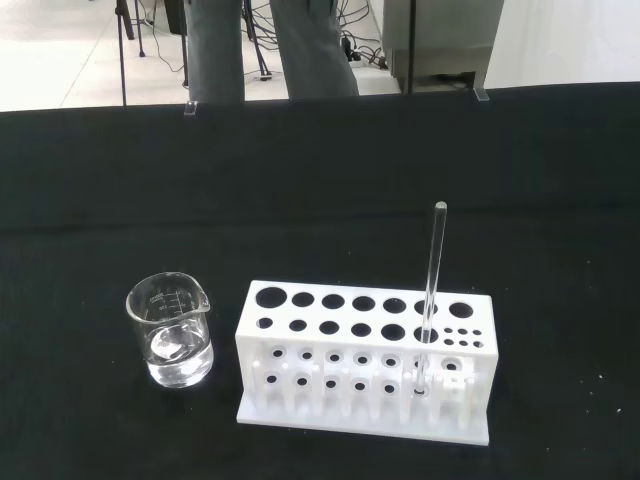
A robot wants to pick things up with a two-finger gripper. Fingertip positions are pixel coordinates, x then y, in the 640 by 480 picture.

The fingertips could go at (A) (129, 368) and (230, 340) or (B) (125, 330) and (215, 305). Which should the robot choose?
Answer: B

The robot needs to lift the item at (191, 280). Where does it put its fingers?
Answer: [[121, 330], [216, 302]]

